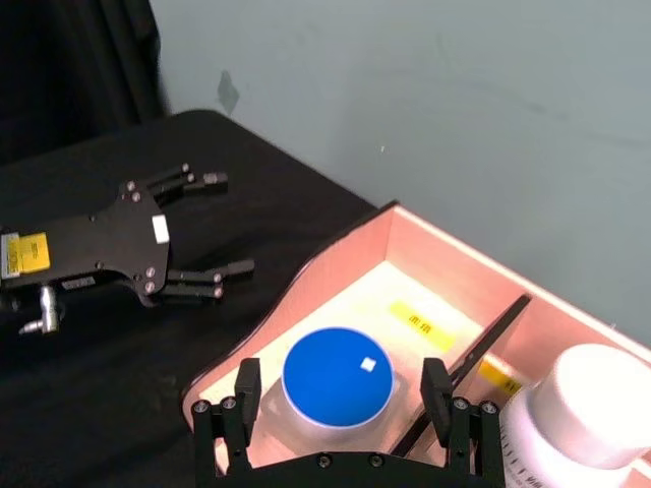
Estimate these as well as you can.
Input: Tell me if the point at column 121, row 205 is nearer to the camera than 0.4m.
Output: yes
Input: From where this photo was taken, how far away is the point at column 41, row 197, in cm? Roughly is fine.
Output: 53cm
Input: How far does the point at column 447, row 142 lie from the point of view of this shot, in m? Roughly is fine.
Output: 0.41m
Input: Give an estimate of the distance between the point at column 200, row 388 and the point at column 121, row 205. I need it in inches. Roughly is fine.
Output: 5in
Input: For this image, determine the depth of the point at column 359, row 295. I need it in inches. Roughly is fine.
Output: 12in
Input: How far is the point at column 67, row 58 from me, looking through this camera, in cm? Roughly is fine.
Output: 75cm
